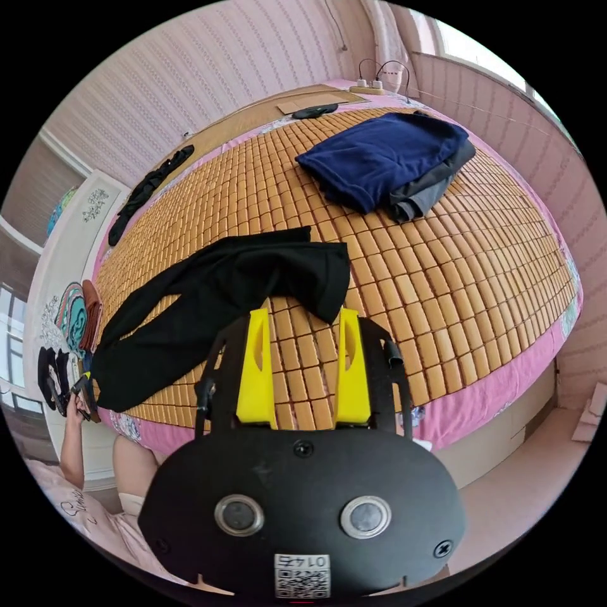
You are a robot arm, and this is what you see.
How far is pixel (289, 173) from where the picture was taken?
Roughly 31.0 centimetres from the viewpoint.
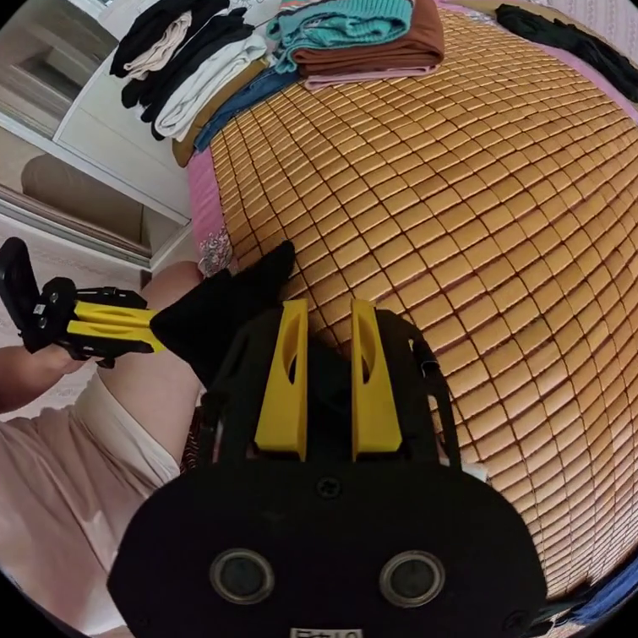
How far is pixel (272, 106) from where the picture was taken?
Roughly 35.2 centimetres from the viewpoint.
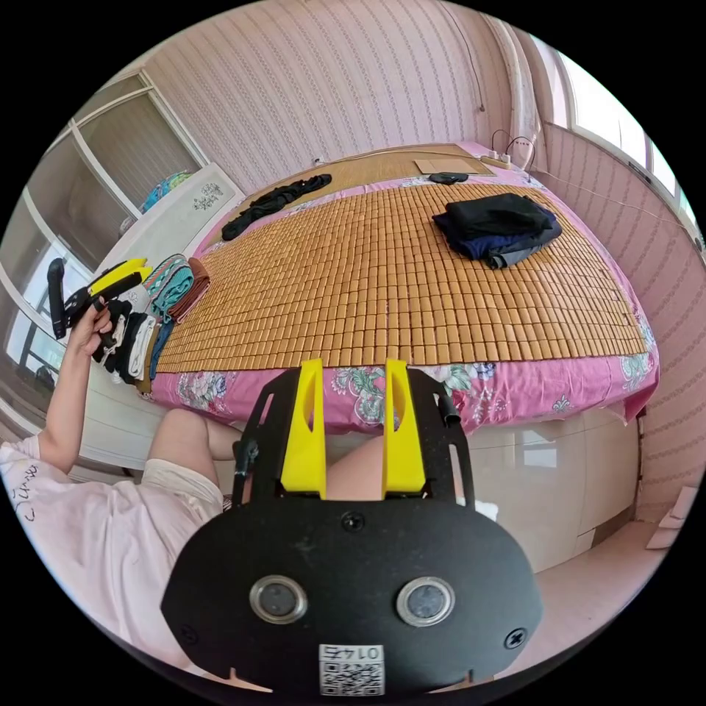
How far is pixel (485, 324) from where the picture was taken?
Roughly 34.7 centimetres from the viewpoint.
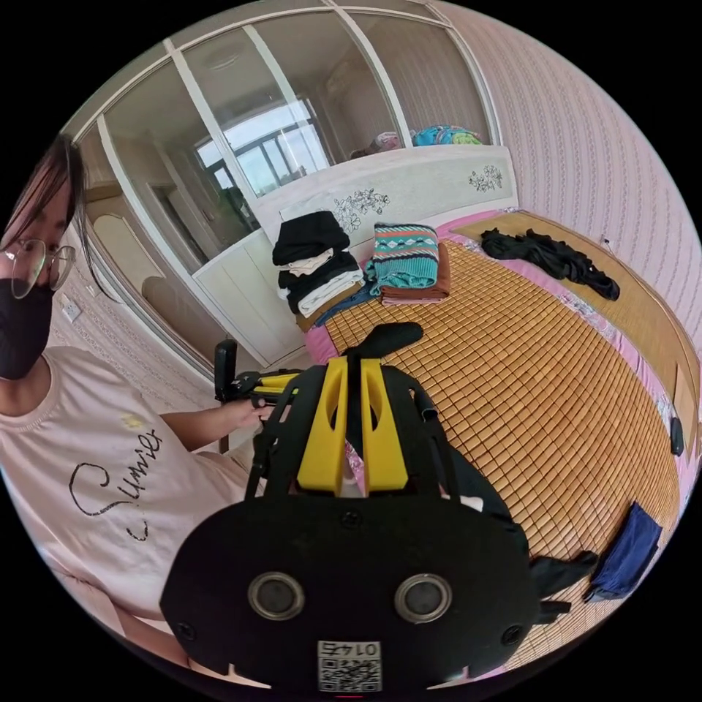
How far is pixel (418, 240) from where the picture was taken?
Roughly 68.4 centimetres from the viewpoint.
